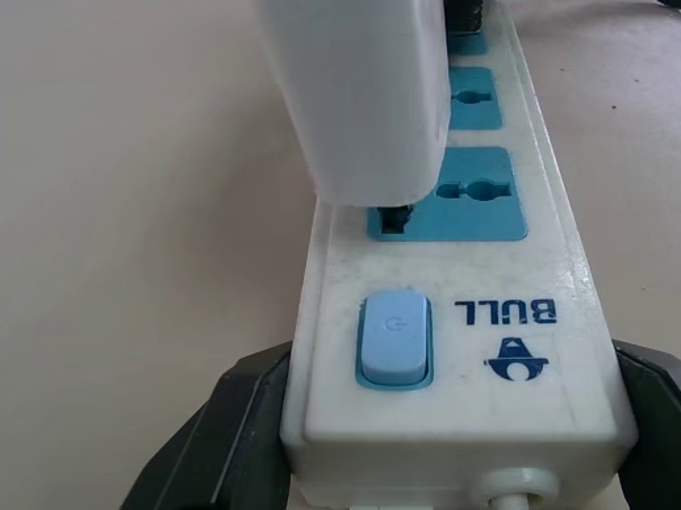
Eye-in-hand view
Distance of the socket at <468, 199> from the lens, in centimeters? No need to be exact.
11 centimeters
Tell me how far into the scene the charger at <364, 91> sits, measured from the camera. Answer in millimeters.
74 millimeters
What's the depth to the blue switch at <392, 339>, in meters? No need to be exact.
0.09 meters
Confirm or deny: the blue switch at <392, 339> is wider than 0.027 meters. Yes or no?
no
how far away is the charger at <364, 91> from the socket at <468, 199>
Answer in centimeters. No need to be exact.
4 centimeters
